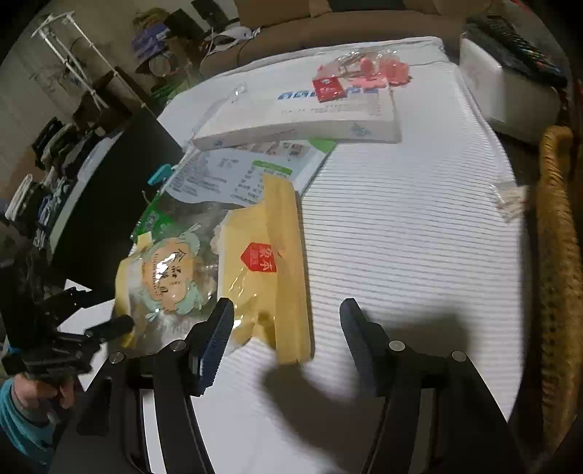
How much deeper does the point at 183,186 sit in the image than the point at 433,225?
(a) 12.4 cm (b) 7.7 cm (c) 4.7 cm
a
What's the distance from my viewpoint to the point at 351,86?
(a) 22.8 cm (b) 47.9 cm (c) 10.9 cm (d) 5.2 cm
a
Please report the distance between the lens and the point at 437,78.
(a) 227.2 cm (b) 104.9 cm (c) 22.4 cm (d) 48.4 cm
c
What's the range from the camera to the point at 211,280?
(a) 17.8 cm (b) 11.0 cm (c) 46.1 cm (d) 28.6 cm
a
